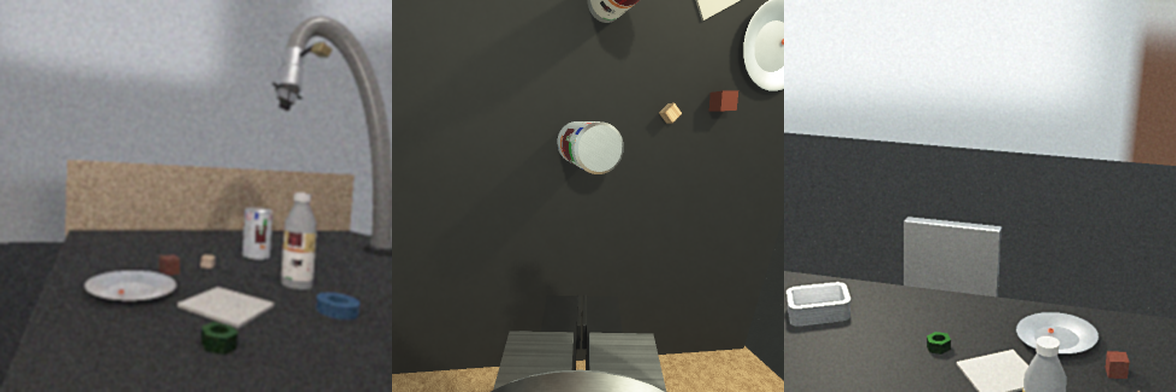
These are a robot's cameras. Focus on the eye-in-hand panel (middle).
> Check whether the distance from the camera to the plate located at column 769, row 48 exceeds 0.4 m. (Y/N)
Y
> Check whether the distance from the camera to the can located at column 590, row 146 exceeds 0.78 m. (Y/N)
N
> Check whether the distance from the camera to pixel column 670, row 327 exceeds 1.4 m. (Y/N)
N
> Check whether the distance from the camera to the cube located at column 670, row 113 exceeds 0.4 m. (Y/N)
Y
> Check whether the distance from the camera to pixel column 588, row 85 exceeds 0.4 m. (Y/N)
Y
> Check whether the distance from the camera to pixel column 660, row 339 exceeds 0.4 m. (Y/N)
Y
